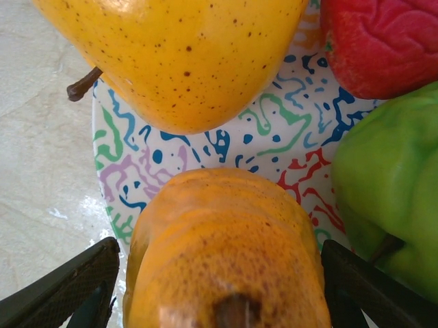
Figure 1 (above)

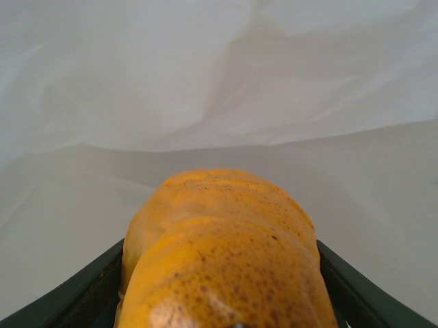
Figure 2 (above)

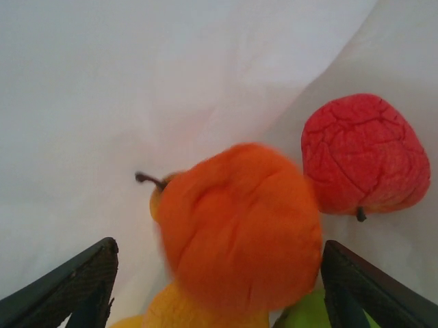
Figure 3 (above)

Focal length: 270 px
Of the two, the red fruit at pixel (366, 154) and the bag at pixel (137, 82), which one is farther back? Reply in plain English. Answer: Of the two, the red fruit at pixel (366, 154) and the bag at pixel (137, 82), the farther is the bag.
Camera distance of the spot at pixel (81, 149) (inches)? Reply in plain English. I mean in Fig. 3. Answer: Looking through the camera, the spot at pixel (81, 149) is about 12.0 in away.
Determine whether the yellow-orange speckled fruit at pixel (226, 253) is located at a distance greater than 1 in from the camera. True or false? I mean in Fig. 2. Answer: true
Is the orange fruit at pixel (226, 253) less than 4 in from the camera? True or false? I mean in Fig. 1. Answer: true
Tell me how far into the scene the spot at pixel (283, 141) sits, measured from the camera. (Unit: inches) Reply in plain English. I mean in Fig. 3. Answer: Relative to the camera, the spot at pixel (283, 141) sits at a depth of 7.9 in.
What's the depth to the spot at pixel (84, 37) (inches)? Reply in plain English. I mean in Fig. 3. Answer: The range from the camera to the spot at pixel (84, 37) is 12.4 in.
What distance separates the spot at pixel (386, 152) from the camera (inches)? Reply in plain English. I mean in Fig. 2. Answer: The camera is separated from the spot at pixel (386, 152) by 10.4 in.
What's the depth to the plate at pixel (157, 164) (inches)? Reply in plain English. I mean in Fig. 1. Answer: The camera sees the plate at pixel (157, 164) at a depth of 4.8 in.
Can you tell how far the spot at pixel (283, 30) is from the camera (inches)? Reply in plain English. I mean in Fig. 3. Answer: The z-distance from the camera to the spot at pixel (283, 30) is 9.0 in.
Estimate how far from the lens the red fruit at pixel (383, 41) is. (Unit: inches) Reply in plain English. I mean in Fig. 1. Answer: The distance between the lens and the red fruit at pixel (383, 41) is 2.8 in.
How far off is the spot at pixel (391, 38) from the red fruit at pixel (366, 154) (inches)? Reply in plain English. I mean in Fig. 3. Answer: The spot at pixel (391, 38) lies at a distance from the red fruit at pixel (366, 154) of about 4.5 in.
